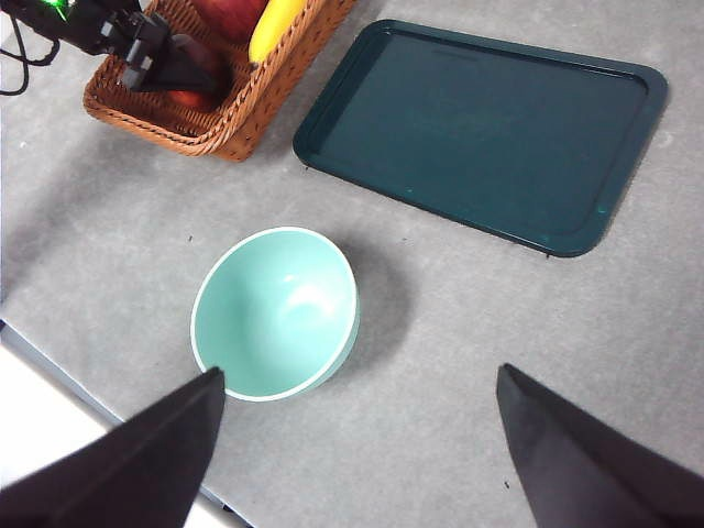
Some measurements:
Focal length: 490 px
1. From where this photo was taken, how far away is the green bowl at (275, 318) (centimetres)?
37.5cm
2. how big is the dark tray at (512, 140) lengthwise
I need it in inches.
10.5in
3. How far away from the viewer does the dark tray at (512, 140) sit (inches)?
15.1in
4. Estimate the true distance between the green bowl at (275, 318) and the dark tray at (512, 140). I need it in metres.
0.227m
